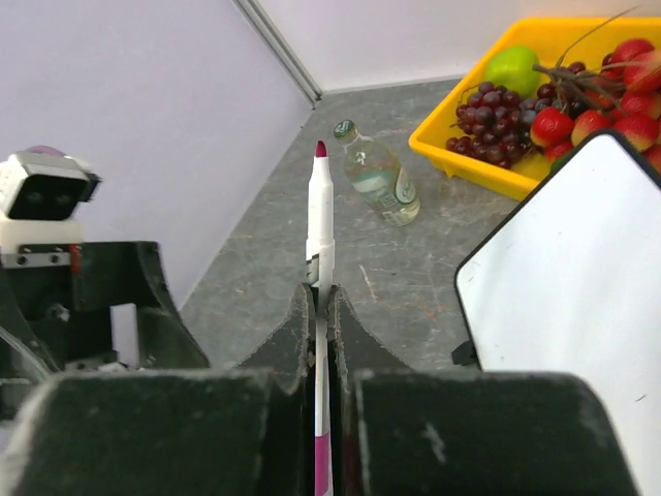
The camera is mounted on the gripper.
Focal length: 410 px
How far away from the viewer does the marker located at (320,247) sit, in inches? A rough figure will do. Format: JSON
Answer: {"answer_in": 5}
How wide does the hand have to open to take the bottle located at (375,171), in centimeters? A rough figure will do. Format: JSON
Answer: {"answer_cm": 6}
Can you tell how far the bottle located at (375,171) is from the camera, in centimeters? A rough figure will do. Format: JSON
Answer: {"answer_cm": 49}
